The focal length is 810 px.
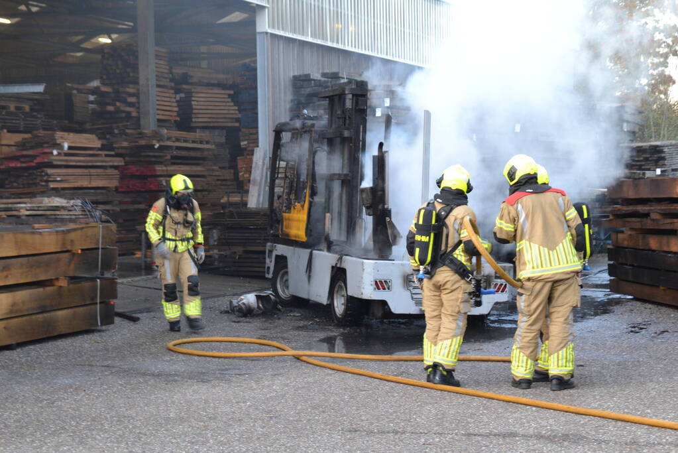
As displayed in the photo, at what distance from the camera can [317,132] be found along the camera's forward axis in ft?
33.1

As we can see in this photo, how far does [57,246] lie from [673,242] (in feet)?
23.6

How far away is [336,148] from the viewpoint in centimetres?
966

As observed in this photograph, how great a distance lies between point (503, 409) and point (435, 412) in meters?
0.47

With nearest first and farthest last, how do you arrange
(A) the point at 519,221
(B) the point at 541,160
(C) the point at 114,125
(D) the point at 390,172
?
(A) the point at 519,221
(D) the point at 390,172
(B) the point at 541,160
(C) the point at 114,125

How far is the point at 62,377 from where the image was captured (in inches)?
271

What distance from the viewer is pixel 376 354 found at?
798 cm

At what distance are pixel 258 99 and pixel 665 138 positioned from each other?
1343cm

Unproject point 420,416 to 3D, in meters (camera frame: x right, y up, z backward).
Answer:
(0.55, -1.27, -5.46)

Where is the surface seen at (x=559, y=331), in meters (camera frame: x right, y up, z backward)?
(1.67, -0.79, -6.17)

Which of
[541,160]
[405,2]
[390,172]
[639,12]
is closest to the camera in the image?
[390,172]

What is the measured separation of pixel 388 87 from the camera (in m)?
11.7

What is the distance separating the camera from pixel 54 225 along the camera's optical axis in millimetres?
9008

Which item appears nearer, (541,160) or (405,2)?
(541,160)

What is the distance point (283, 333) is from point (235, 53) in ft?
58.6

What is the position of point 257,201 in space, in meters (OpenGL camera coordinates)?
(-1.42, 0.43, -14.13)

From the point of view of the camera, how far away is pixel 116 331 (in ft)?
30.1

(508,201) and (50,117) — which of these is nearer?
(508,201)

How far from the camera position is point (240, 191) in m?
18.5

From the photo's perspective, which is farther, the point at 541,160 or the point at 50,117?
the point at 50,117

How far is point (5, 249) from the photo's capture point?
8039 mm

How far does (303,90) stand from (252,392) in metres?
11.9

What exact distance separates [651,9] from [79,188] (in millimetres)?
11731
